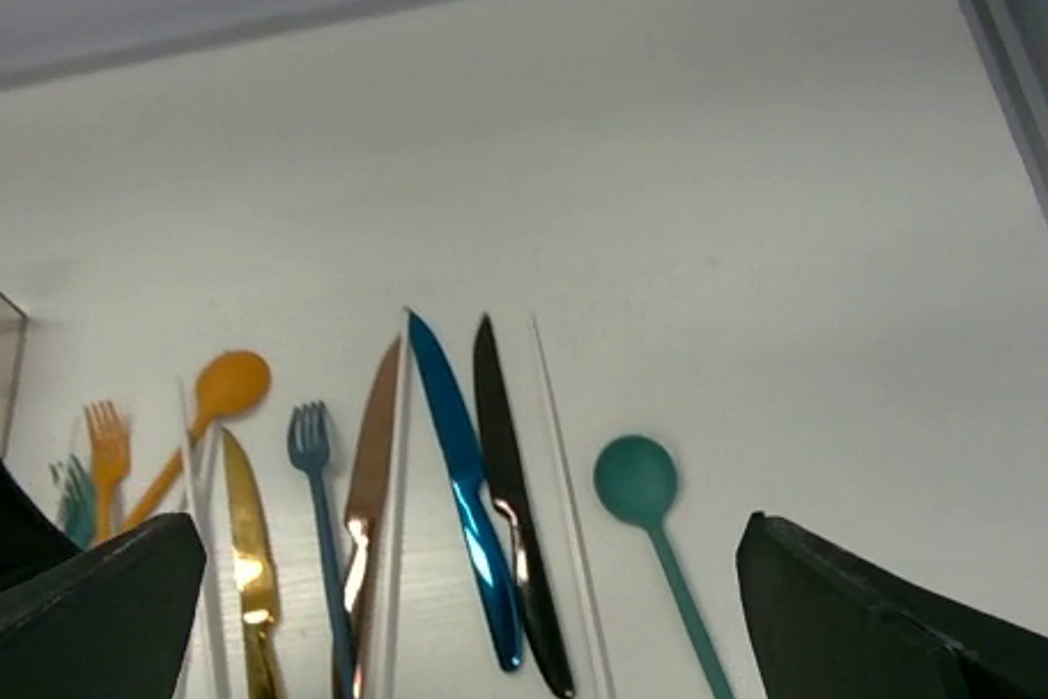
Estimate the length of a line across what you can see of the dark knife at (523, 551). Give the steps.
Real size ≈ 19.7 cm
Endpoints: (475, 341), (556, 695)
Apparent size = √((556 - 475)² + (695 - 341)²) = 363 px
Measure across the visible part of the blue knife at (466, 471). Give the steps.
Real size ≈ 19.9 cm
Endpoints: (426, 324), (519, 666)
Apparent size = √((519 - 426)² + (666 - 324)²) = 354 px
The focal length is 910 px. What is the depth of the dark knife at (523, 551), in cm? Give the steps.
Distance = focal length × real size / apparent size = 910 × 19.7 / 363 = 49.4 cm
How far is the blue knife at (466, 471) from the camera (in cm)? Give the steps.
Distance = focal length × real size / apparent size = 910 × 19.9 / 354 = 51.2 cm
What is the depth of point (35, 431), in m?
0.547
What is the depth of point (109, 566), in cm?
11.6
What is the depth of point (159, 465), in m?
0.522
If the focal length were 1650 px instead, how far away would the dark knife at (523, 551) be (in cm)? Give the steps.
Distance = focal length × real size / apparent size = 1650 × 19.7 / 363 = 89.5 cm
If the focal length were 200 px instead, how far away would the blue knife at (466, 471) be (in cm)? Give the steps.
Distance = focal length × real size / apparent size = 200 × 19.9 / 354 = 11.2 cm
